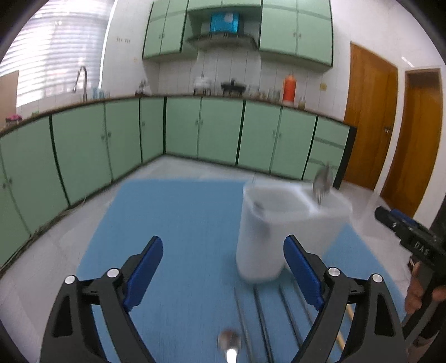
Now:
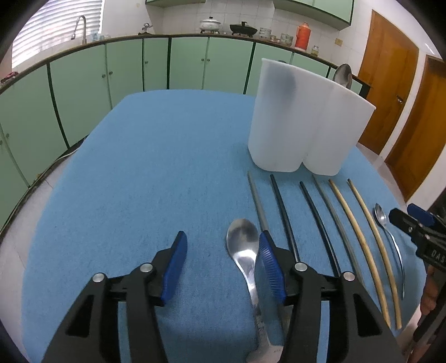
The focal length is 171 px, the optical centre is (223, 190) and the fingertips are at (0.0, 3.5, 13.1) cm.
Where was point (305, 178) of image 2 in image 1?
[285, 280]
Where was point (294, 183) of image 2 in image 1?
[275, 289]
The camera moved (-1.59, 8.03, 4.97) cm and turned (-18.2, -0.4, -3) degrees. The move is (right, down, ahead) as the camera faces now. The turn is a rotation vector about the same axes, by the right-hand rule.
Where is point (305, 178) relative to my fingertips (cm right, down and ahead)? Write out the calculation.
Same point in image 1: (285, 280)
Lens distortion: too large to triangulate
Depth ≈ 19.8 cm
Right of the camera ≈ 10.4 cm
Down from the camera ≈ -1.5 cm
From the fingertips = (right, down, depth) − fingertips = (10.4, -1.5, 19.8) − (0.0, 3.5, 13.1) = (10.4, -5.0, 6.7) cm
If I closed now, would that point be between the fingertips? no
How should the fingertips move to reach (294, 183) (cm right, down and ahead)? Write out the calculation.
Same point in image 1: (275, 289)
Lens distortion: too large to triangulate
Depth ≈ 18.9 cm
Right of the camera ≈ 8.4 cm
Down from the camera ≈ -0.8 cm
From the fingertips = (right, down, depth) − fingertips = (8.4, -0.8, 18.9) − (0.0, 3.5, 13.1) = (8.4, -4.3, 5.8) cm
If I closed now, would that point be between the fingertips? no
